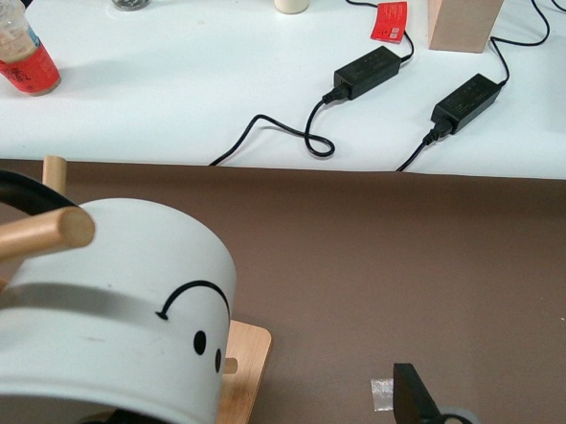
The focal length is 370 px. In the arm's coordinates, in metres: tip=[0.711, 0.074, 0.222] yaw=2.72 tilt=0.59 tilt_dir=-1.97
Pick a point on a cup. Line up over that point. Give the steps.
Cup: at (114, 316)
Where the gripper would land: (305, 407)
Error right in the image ≈ -0.051 m
Error up in the image ≈ 0.010 m
Image right, in the arm's axes = (cos(yaw), sin(yaw)) = (cos(2.72), sin(2.72)) = (-0.912, 0.409)
Image up, in the arm's axes = (-sin(yaw), cos(yaw)) = (-0.409, -0.912)
Move = error right * image right + error up * image up = -0.051 * (-0.912, 0.409) + 0.010 * (-0.409, -0.912) = (0.042, -0.030) m
Target = tip + move = (0.711, 0.074) + (0.042, -0.030) = (0.753, 0.044) m
Length of the move = sqrt(0.042^2 + (-0.030)^2) = 0.052 m
Lined up before moving (within 0.02 m)? 0.052 >= 0.02, so no
